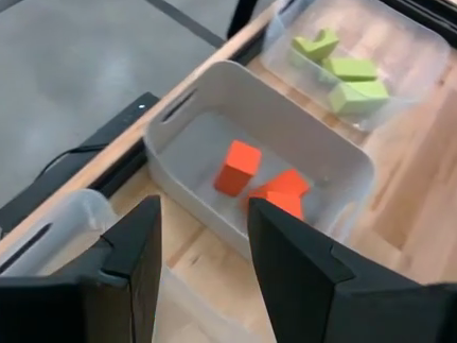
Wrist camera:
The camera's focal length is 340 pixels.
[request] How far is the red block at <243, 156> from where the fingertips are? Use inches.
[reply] ~8.9 in
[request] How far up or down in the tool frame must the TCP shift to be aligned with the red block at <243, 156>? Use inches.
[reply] 2.3 in down
